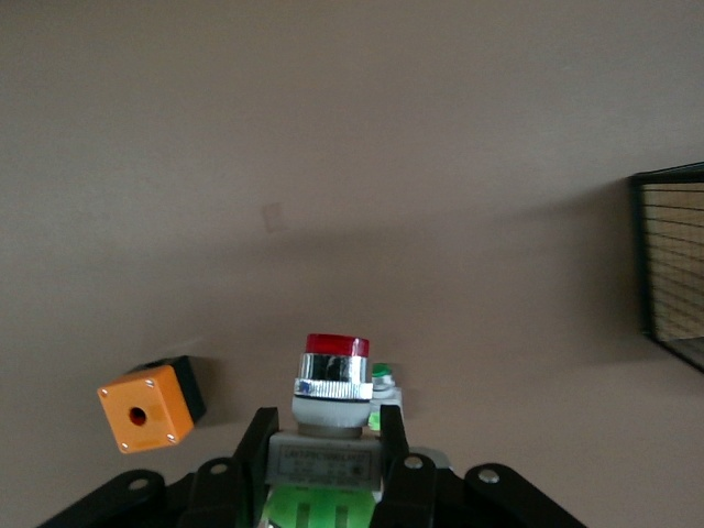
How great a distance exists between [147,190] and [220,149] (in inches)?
3.79

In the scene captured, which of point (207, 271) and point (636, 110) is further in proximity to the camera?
point (207, 271)

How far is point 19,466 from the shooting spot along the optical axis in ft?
1.85

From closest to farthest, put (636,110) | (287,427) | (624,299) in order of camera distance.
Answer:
(636,110) → (624,299) → (287,427)

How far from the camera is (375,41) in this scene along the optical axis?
39.6 cm

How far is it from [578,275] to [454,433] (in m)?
0.21

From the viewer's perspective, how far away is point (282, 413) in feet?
1.60

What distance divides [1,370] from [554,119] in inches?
27.54

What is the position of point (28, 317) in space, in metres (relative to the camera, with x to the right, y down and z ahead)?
(-0.399, 0.059, 0.515)

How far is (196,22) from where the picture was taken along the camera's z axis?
0.42 metres

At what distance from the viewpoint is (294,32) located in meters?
0.41

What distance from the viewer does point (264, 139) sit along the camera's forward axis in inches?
16.91

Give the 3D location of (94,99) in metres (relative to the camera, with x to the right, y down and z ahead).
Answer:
(-0.277, -0.180, 0.448)

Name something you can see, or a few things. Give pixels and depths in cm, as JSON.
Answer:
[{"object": "table", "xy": [352, 166], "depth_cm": 42.2}, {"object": "orange box", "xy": [146, 404], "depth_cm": 43.8}, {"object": "red button", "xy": [332, 387], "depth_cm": 14.6}]

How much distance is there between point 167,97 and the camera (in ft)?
1.43

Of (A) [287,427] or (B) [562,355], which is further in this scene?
(A) [287,427]

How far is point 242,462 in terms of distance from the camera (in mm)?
121

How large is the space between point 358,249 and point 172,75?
25.9 centimetres
